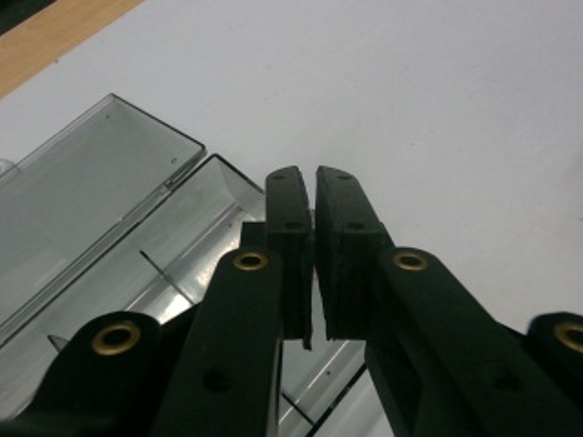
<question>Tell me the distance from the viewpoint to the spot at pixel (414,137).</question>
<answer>26.0 centimetres</answer>
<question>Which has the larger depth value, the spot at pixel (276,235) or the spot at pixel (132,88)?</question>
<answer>The spot at pixel (132,88)</answer>
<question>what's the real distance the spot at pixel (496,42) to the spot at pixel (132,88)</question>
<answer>27.2 centimetres</answer>
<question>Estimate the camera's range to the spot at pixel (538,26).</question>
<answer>29.8 centimetres</answer>
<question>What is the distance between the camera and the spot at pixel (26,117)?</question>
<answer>28.4 centimetres</answer>
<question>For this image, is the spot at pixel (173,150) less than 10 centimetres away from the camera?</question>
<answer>No</answer>
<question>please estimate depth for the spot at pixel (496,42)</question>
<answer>29.3 centimetres</answer>
